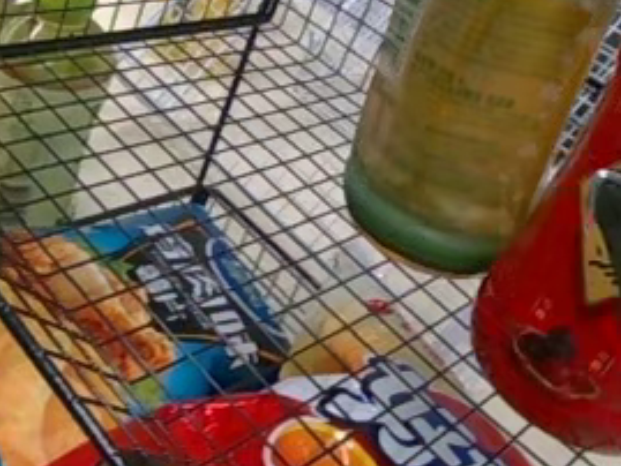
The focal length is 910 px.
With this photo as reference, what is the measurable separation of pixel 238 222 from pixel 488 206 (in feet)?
0.817

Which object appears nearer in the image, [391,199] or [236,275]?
[391,199]

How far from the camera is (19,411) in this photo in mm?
291

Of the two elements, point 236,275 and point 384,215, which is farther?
point 236,275

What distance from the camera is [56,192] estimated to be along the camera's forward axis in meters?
0.431

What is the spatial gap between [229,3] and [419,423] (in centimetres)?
35.5

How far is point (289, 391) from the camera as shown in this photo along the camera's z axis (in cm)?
34.3

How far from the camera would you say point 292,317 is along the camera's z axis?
401 mm

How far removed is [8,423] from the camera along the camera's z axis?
0.285m

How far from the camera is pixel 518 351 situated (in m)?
0.262

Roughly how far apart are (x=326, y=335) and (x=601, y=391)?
154 millimetres

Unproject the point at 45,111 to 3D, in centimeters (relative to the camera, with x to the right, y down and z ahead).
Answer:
(-11.8, -5.3, 38.9)

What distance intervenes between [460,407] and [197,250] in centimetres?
13.0

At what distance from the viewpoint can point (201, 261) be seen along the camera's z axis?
40.4 cm

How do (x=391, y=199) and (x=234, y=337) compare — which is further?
(x=234, y=337)

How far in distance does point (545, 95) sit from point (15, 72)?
0.223m

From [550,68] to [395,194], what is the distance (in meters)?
0.061

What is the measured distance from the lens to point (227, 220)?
48.8 cm

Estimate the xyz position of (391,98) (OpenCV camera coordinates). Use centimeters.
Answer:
(2.2, -3.8, 25.1)

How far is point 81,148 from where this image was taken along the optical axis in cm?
43.0

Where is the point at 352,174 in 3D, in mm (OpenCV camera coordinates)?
(13, -19, 291)
